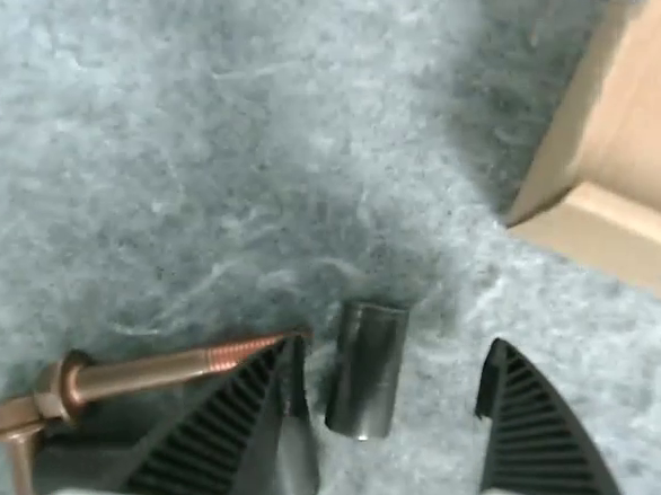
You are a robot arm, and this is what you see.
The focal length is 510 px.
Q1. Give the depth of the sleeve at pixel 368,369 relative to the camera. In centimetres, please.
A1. around 12.8 cm

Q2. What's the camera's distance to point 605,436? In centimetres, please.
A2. around 13.2 cm

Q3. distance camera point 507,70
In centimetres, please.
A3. around 14.5 cm

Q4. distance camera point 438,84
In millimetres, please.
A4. around 147 mm

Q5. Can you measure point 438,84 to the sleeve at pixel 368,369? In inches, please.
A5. around 3.3 in

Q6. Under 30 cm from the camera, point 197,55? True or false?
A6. true

